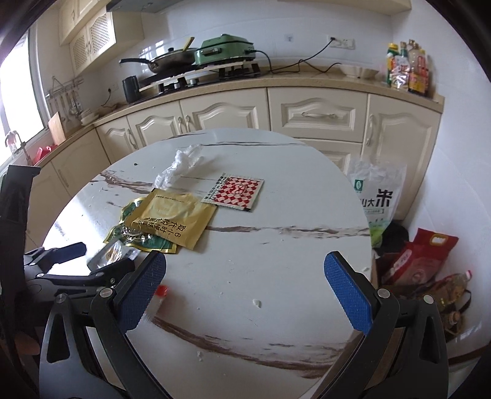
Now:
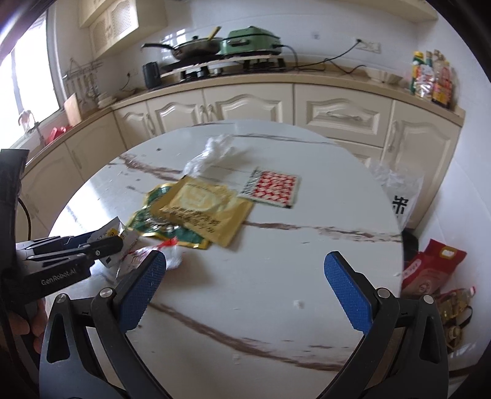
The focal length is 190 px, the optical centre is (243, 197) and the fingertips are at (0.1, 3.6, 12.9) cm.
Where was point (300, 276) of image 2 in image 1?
[259, 275]
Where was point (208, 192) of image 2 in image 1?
[175, 201]
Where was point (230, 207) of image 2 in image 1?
[195, 213]
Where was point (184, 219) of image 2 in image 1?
[154, 227]
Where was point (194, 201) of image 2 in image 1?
[163, 211]
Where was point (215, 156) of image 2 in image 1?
[184, 167]
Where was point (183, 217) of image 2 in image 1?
[154, 226]
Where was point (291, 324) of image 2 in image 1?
[250, 322]
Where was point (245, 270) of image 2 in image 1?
[207, 271]
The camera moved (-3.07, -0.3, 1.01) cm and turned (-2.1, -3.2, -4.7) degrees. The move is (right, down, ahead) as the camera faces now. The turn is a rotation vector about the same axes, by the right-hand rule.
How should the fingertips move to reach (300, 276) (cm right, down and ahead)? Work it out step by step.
Match in image 1: (259, 275)
Lens distortion: too large to triangulate
Depth ≈ 14.3 cm
Right of the camera ≈ 4.7 cm
Down from the camera ≈ 6.6 cm
From the fingertips = (right, down, depth) − fingertips = (4.7, 6.6, 14.3) − (0.1, 3.6, 12.9) = (4.6, 3.0, 1.4) cm
Between the fingers? no
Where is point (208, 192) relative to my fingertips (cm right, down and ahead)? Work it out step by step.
Match in image 1: (175, 201)
Lens distortion: too large to triangulate
Depth ≈ 22.3 cm
Right of the camera = (x − centre x) × depth / focal length = (208 − 243) × 22.3 / 190 = -4.1 cm
Down from the camera = (y − centre y) × depth / focal length = (192 − 197) × 22.3 / 190 = -0.6 cm
From the fingertips = (right, down, depth) − fingertips = (-4.1, -0.6, 22.3) − (0.1, 3.6, 12.9) = (-4.2, -4.2, 9.4) cm
Between the fingers? no
